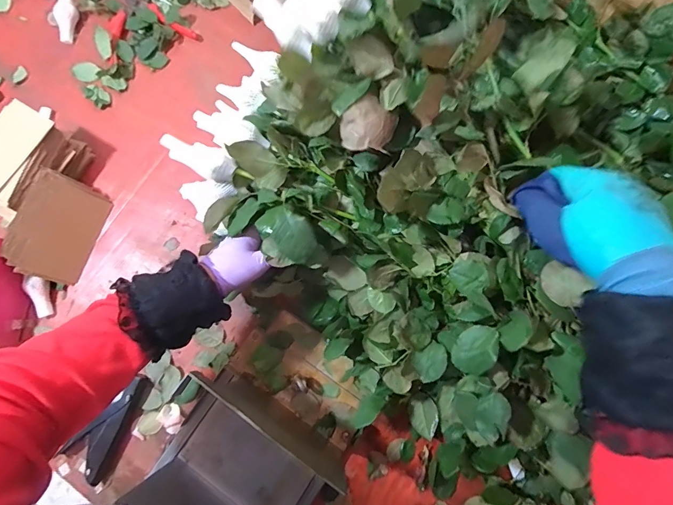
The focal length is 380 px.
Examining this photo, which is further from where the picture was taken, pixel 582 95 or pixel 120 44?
pixel 120 44

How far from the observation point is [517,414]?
0.40 metres

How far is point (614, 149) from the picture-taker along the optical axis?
1.567 ft

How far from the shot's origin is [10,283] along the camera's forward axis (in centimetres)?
57.3

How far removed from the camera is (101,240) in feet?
2.06

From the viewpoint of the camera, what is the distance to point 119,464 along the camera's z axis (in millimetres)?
556

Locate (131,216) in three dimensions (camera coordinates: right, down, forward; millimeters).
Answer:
(-338, -60, 635)

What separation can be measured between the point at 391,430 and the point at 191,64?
706 mm

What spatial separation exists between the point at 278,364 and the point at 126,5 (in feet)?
2.29

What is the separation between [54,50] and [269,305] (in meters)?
0.60

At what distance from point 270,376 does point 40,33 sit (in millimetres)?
736

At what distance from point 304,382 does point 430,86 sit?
0.40 m

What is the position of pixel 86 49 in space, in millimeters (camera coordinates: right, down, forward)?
(-449, -365, 692)

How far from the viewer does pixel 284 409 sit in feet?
1.81

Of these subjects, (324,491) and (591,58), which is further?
(324,491)

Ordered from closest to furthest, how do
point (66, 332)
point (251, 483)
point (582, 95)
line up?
point (66, 332) → point (582, 95) → point (251, 483)

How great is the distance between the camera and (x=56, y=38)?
0.69 m

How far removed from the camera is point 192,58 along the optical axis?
2.289 ft

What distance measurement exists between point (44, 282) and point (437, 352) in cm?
58.7

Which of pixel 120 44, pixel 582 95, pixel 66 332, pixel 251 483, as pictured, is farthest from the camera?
pixel 120 44

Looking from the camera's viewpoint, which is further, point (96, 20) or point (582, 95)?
point (96, 20)

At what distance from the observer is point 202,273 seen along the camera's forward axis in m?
0.42

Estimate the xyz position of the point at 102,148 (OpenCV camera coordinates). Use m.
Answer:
(-0.398, -0.177, 0.653)
